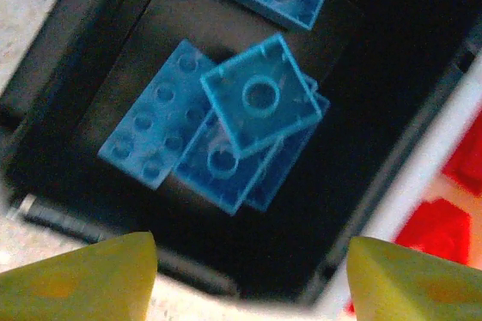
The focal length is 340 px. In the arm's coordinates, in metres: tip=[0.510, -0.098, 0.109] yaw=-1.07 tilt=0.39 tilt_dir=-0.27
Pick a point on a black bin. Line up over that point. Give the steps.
Black bin: pixel (57, 70)
Going straight down, the gripper lands at: (219, 190)
Offset right in the picture ≈ -0.048 m
Offset up in the picture ≈ 0.049 m
Picture right, in the arm's axes = (cos(yaw), sin(yaw)) = (cos(-1.07), sin(-1.07)) = (0.480, -0.877)
Picture up, in the arm's axes = (-sin(yaw), cos(yaw)) = (0.877, 0.480)
Move = offset right * picture right + offset up * picture up = -0.048 * (0.480, -0.877) + 0.049 * (0.877, 0.480) = (0.020, 0.066) m
Goal = tip + move = (0.510, -0.098) + (0.020, 0.066) = (0.530, -0.032) m
Distance to move = sqrt(0.020^2 + 0.066^2) = 0.069 m
Already lined up (within 0.02 m)? 0.069 >= 0.02, so no
